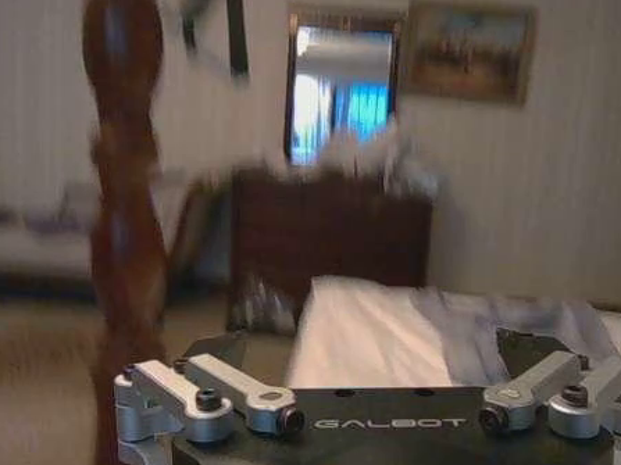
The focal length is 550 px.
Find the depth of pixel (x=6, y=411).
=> approx. 2.16 m
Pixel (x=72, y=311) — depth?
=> approx. 3.27 m
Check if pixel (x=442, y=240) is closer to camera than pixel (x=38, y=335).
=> no
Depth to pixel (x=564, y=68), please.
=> approx. 3.44 m
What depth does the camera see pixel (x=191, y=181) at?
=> approx. 2.97 m
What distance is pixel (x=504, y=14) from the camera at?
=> approx. 3.40 m
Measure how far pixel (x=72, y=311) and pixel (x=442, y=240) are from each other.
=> approx. 2.34 m
